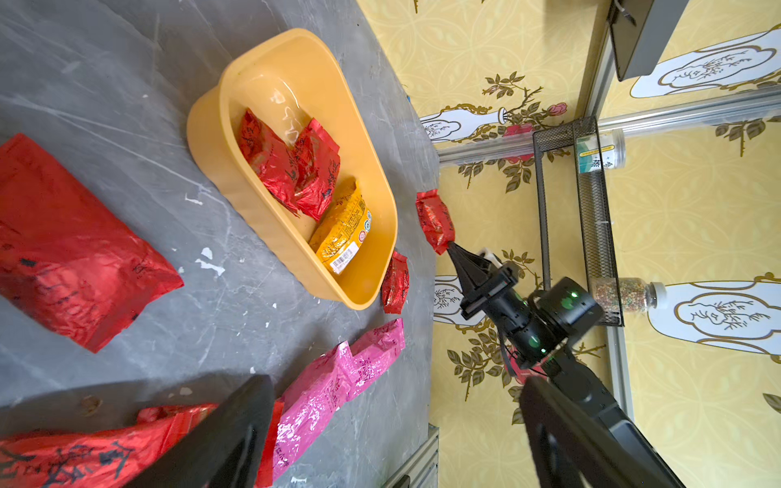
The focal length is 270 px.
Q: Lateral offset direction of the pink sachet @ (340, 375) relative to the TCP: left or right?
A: Left, judging by the image.
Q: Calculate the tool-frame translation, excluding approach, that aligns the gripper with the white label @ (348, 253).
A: Aligning the claw with the white label @ (348, 253) in gripper coordinates takes 2.1 in to the left and 3.1 in down.
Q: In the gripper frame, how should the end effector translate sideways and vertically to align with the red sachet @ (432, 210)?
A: In the gripper's frame, pointing the fingers straight at the red sachet @ (432, 210) calls for a shift of 2.5 in to the right and 2.8 in down.
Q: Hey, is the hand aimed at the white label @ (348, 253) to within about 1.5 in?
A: No.
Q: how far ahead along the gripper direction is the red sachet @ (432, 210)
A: Looks like 13.3 in.
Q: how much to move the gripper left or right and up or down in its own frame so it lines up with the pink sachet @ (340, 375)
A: The gripper should go 2.2 in to the left and 6.8 in down.
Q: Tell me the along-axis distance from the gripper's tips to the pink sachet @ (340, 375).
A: That'd be 5.5 in.
